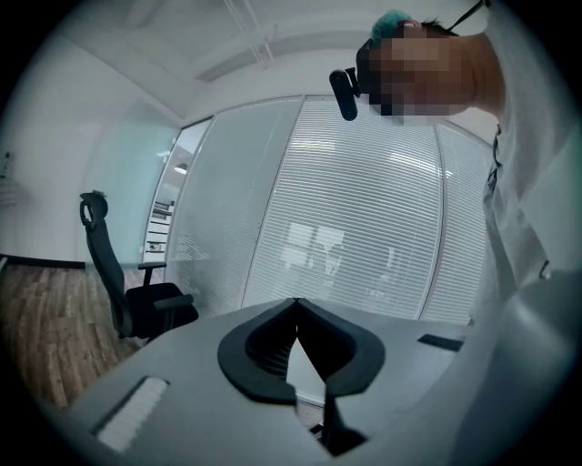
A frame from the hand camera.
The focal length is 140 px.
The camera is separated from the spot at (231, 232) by 95.9 centimetres.
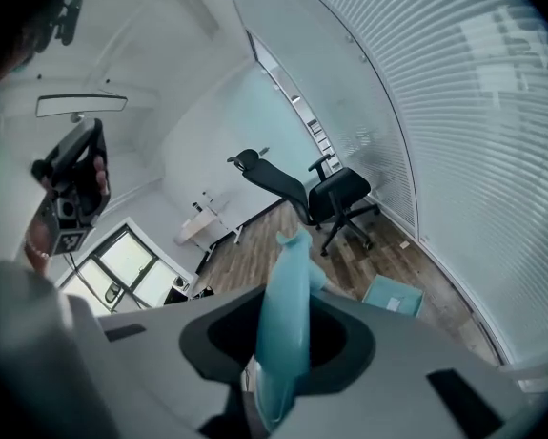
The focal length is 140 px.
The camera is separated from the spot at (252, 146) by 237.9 centimetres.
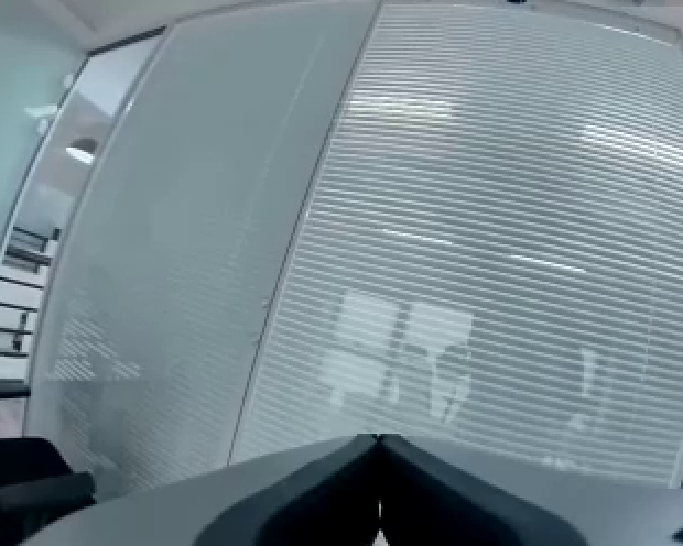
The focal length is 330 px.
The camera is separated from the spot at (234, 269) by 93.2 centimetres.
